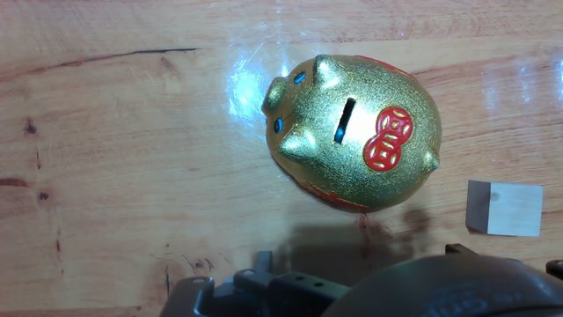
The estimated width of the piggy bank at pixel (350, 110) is 14.8 centimeters.
